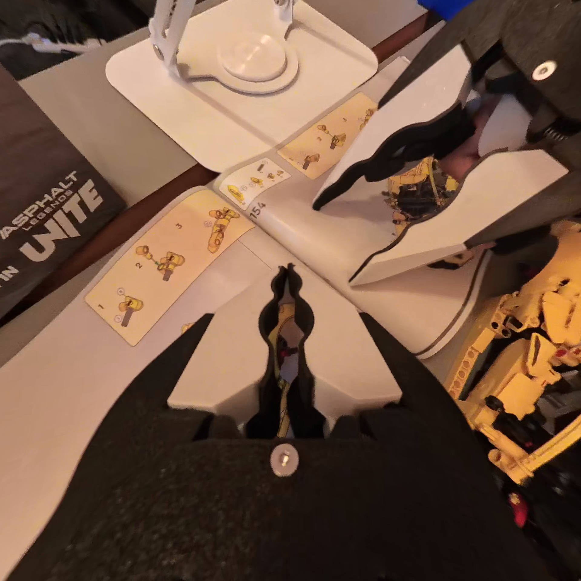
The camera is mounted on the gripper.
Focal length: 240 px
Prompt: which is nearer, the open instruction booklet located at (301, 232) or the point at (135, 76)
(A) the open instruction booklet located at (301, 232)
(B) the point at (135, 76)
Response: (A)

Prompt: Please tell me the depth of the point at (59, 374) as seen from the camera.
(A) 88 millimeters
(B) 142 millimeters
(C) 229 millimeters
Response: (B)

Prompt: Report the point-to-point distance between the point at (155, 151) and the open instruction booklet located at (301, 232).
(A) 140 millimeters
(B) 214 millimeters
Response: (A)

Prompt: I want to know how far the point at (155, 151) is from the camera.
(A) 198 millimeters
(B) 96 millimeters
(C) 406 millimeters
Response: (A)

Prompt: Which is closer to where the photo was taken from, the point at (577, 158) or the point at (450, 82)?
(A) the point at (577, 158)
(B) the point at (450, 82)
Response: (A)

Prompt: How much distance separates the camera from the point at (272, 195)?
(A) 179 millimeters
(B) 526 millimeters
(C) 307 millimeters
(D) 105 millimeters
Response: (A)

